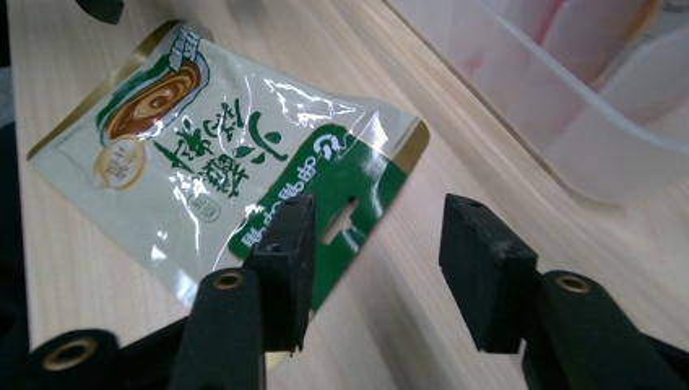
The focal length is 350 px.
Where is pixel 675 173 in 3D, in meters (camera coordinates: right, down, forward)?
(0.108, -0.007, 0.114)

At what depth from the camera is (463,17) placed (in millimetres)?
155

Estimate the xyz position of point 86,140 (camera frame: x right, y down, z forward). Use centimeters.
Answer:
(-14.2, -3.0, 19.4)

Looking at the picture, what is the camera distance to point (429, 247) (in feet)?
0.482

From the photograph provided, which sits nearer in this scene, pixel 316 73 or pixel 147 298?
pixel 147 298

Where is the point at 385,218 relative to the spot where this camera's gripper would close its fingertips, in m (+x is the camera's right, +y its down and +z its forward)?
(0.009, 0.004, 0.043)

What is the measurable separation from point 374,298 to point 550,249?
0.242 ft

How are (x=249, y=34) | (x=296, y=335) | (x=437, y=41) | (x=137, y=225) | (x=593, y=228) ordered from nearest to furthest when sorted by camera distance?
(x=296, y=335)
(x=593, y=228)
(x=137, y=225)
(x=437, y=41)
(x=249, y=34)

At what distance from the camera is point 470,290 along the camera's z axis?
80mm

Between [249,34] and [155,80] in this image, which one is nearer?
[155,80]

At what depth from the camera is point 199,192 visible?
0.167 meters

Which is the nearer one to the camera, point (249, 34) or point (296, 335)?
point (296, 335)

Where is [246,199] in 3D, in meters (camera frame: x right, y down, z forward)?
(-0.045, 0.002, 0.163)

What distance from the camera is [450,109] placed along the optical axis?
181mm

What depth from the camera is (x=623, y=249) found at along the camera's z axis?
13.9 centimetres

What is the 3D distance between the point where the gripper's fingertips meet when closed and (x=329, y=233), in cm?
4.4

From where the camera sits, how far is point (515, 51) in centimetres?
13.4

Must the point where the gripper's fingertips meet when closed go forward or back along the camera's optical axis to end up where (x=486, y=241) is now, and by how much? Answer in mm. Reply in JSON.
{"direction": "back", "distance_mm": 39}

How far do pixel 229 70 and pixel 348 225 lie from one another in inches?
4.28

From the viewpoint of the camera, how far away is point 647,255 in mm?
137

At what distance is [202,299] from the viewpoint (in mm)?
63

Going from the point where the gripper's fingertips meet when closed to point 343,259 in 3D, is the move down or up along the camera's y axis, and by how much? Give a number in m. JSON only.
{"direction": "down", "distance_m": 0.020}

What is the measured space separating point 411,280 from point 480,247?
0.070 metres

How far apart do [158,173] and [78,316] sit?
71 mm

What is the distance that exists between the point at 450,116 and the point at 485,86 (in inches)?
0.83

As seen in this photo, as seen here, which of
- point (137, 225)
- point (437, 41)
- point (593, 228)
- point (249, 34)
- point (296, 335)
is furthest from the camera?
point (249, 34)

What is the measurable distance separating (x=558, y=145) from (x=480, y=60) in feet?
0.168
